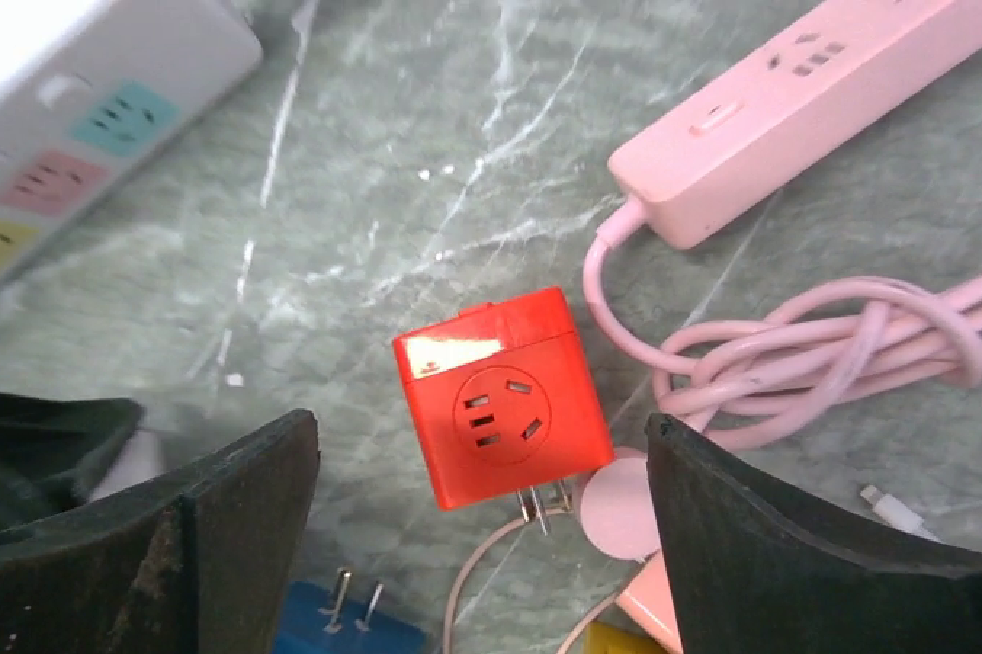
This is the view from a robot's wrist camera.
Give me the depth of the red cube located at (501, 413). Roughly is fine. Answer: 20 cm
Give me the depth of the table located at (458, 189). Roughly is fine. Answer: 27 cm
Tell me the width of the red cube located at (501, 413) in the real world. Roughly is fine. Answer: 6 cm
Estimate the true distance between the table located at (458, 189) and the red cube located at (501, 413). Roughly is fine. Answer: 11 cm
